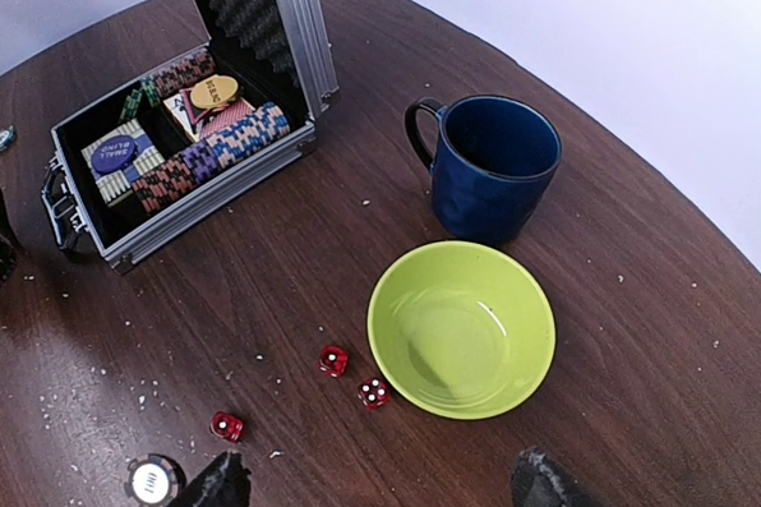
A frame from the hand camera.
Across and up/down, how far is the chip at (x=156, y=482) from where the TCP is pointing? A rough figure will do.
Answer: Left by 0.14 m and down by 0.14 m
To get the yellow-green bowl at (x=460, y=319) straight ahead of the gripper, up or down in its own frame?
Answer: Down
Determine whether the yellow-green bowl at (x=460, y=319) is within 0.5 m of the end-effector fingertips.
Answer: Yes
